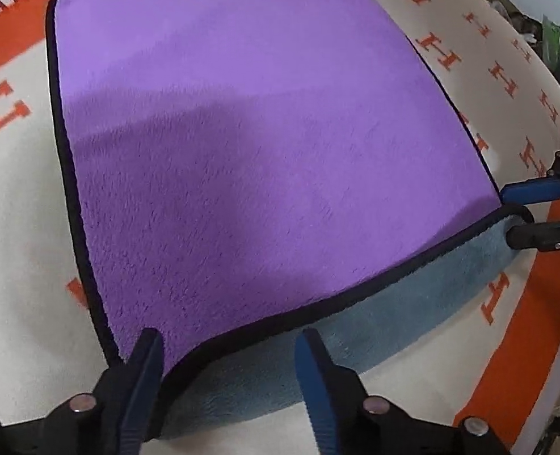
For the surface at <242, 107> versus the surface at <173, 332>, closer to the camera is the surface at <173, 332>.
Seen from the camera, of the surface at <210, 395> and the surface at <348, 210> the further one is the surface at <348, 210>.
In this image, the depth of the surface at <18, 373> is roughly 12 centimetres.
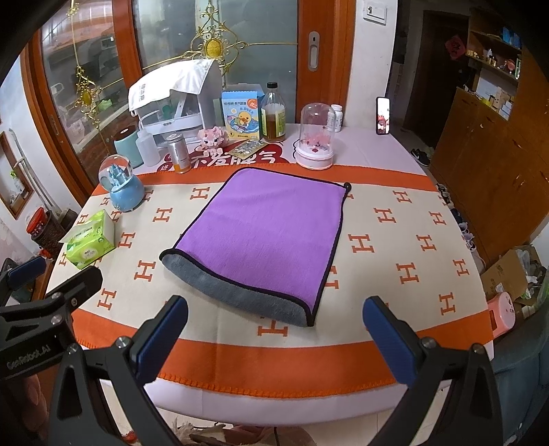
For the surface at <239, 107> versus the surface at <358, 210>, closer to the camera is the surface at <358, 210>.
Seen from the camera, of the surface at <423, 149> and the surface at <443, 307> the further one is the surface at <423, 149>.
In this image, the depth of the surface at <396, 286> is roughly 34 centimetres.
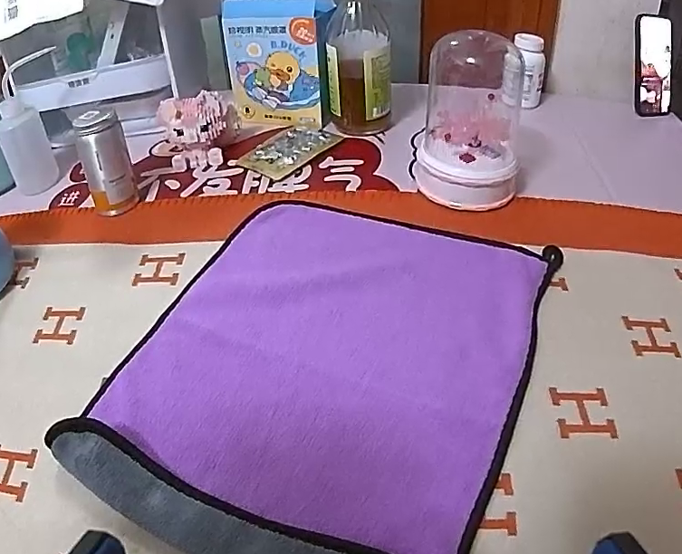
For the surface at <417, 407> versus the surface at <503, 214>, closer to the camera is the surface at <417, 407>.
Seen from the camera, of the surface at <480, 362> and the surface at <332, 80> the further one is the surface at <332, 80>.
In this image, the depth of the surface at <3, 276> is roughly 49 centimetres.
